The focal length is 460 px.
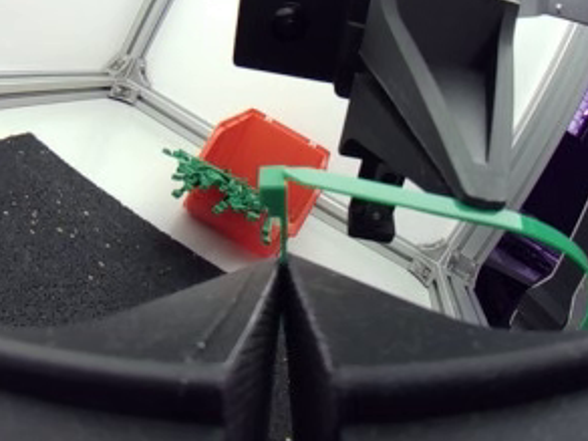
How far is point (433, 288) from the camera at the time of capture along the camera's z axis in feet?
2.498

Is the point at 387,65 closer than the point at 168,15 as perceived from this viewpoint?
Yes

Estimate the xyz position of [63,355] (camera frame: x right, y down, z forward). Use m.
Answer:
(-0.023, 0.015, 0.041)

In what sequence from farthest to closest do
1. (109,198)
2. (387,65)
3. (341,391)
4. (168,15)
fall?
(168,15) → (109,198) → (387,65) → (341,391)

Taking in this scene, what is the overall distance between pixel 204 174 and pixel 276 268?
358mm

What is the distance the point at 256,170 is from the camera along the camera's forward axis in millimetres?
709

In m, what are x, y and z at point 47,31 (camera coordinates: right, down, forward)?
(-0.366, -0.266, 0.560)

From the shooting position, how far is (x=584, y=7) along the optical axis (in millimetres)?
260

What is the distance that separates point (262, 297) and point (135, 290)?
32.3 cm

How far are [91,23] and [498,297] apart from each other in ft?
3.949

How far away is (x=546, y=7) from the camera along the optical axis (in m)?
0.244

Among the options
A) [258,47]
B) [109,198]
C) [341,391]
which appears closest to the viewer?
[341,391]

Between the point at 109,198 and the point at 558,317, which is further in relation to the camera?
the point at 109,198

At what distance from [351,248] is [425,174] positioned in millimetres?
670

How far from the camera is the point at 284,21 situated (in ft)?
0.547

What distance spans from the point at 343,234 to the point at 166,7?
536 mm

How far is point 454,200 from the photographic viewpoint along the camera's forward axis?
0.297 ft

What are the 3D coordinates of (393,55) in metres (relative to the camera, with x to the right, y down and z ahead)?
(0.028, -0.045, 0.118)

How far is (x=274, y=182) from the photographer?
0.304 feet

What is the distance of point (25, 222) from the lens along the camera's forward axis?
13.85 inches

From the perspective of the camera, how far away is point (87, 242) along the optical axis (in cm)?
38.5

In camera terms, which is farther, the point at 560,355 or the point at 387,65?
the point at 387,65

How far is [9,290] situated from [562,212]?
2.030 meters
